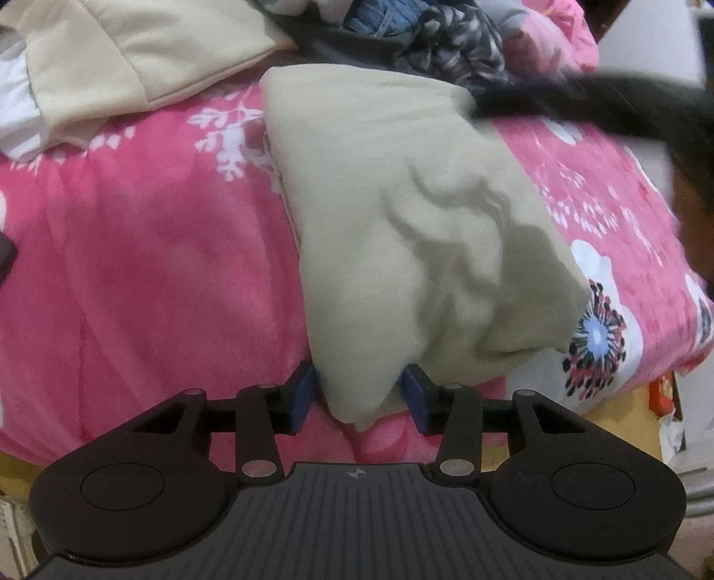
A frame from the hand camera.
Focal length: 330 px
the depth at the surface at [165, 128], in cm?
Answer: 20.1 cm
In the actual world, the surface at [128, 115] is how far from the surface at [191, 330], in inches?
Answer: 7.8 in
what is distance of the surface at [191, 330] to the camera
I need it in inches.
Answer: 5.9 in
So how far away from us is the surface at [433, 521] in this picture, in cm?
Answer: 4.7 cm
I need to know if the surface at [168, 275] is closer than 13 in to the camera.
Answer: Yes
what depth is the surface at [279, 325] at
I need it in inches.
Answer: 6.6 in
